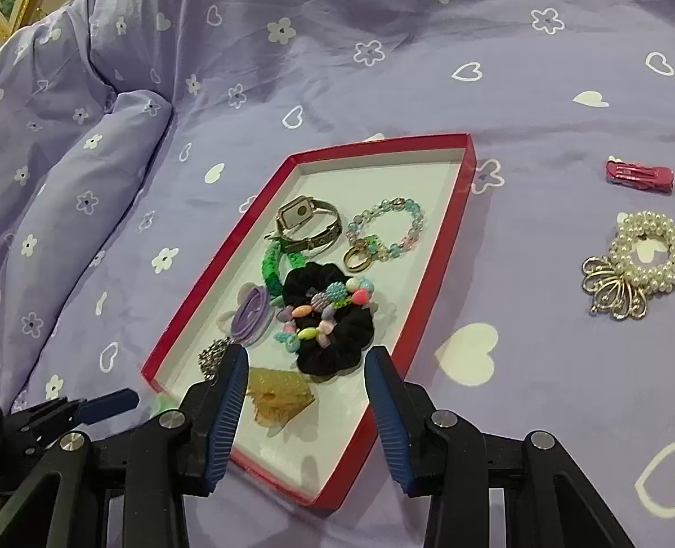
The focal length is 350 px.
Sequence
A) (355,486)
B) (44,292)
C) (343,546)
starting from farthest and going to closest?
(44,292), (355,486), (343,546)

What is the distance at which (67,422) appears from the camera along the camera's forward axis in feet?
0.607

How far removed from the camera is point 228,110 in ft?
1.704

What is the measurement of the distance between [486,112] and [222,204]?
32.5 centimetres

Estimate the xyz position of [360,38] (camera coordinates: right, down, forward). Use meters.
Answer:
(0.039, -0.316, 0.390)

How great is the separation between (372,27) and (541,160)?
298mm

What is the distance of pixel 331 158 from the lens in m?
0.358

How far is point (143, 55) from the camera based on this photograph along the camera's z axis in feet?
1.750

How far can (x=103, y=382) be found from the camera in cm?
30.7

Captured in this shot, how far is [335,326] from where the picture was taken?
218 mm

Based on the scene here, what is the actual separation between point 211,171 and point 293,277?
0.314 metres

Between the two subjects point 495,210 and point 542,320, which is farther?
point 495,210

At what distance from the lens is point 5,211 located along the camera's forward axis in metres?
0.468

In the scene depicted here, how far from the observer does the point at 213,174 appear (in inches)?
18.69

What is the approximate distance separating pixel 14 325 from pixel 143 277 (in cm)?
30.1

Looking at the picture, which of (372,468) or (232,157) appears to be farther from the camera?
(232,157)

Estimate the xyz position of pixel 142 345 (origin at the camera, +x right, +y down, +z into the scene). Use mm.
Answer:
(-205, 78, 322)

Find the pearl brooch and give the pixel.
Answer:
[637,267]
